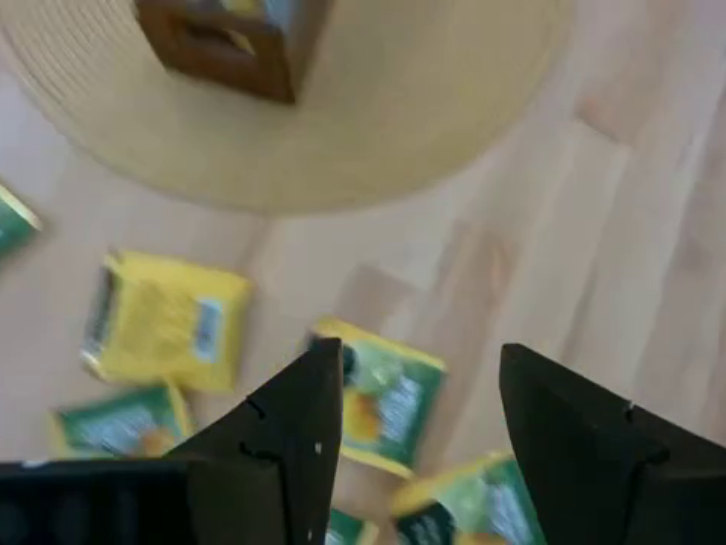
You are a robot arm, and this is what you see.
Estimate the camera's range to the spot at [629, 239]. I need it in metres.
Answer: 0.307 m
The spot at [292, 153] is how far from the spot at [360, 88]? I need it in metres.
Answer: 0.060 m
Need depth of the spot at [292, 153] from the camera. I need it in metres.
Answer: 0.295 m
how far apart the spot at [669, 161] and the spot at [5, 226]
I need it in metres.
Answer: 0.404 m
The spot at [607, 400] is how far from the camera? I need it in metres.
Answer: 0.075 m
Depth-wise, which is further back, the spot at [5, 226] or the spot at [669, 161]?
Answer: the spot at [669, 161]
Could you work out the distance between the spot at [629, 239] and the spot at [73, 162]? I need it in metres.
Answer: 0.338 m
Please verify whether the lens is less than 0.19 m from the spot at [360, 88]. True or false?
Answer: false
